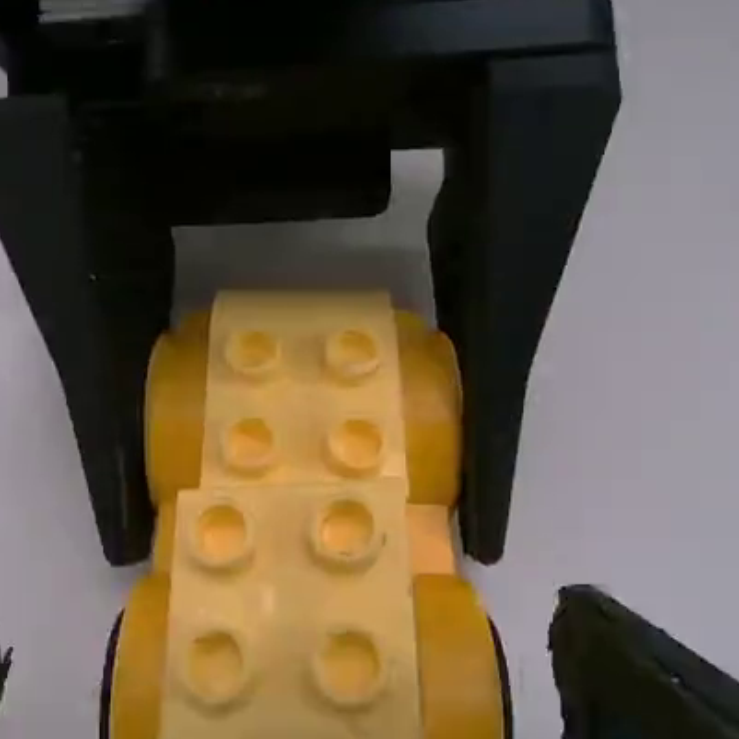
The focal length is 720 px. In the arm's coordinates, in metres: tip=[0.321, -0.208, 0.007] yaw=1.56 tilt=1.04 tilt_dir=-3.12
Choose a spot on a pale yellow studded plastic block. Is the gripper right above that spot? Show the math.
Pale yellow studded plastic block: pixel (292, 706)
Where the gripper would land: (277, 630)
Error right in the image ≈ 0.002 m
Error up in the image ≈ -0.009 m
Image right, in the arm's axes = (cos(yaw), sin(yaw)) = (cos(1.56), sin(1.56)) = (0.011, 1.000)
Image up, in the arm's axes = (-sin(yaw), cos(yaw)) = (-1.000, 0.011)
Move = error right × image right + error up × image up = 0.002 × (0.011, 1.000) + (-0.009) × (-1.000, 0.011) = (0.009, 0.002) m
Target = tip + move = (0.321, -0.208) + (0.009, 0.002) = (0.330, -0.206) m
Distance to move = √(0.009² + 0.002²) = 0.009 m
Lined up (within 0.02 m)? 0.009 < 0.02, so yes
